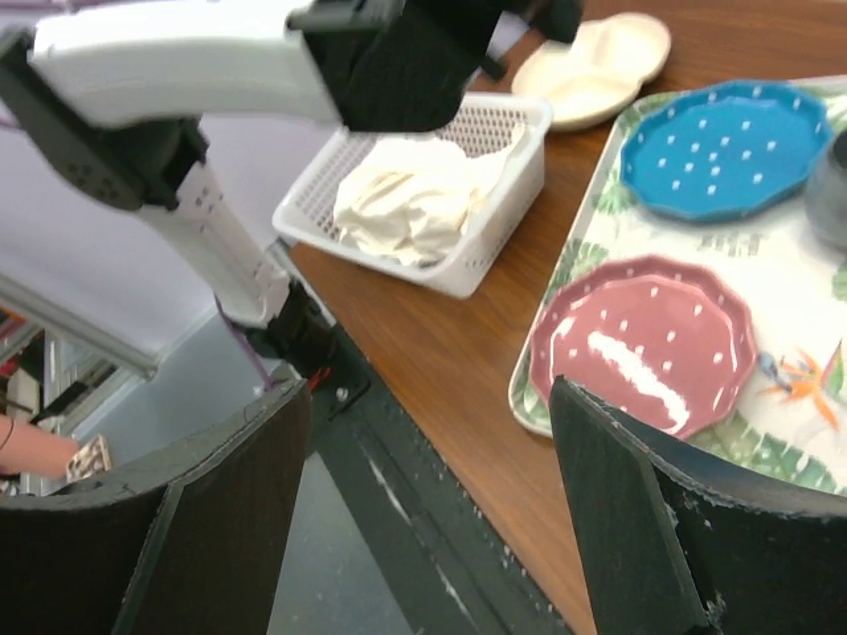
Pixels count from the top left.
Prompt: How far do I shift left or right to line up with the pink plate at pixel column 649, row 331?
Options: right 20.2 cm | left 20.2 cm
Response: right 20.2 cm

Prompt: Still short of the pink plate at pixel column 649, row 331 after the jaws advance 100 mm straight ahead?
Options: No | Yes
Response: Yes

